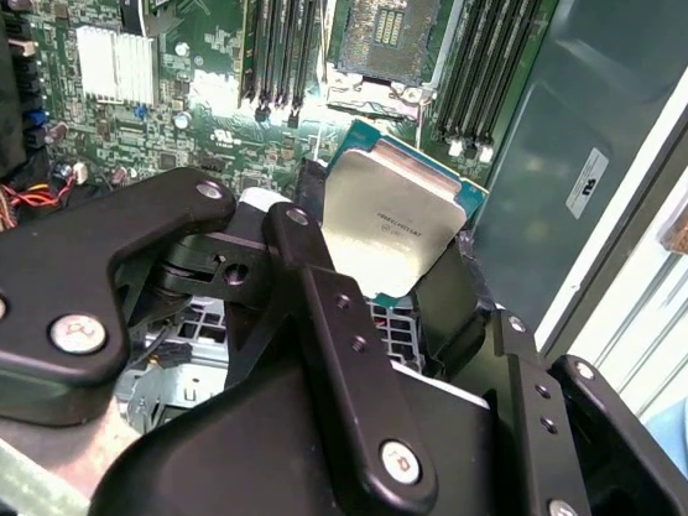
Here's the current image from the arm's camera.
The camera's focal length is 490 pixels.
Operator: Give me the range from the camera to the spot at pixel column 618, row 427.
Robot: 9.8 cm
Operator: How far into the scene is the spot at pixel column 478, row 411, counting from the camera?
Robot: 9.0 cm
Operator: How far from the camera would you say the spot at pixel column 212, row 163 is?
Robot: 34.0 cm
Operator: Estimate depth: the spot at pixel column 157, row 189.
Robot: 9.3 cm
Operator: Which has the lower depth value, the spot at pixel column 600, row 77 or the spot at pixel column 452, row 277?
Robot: the spot at pixel column 452, row 277
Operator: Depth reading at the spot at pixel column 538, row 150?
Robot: 27.5 cm
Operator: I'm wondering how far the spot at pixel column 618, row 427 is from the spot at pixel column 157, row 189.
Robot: 10.2 cm
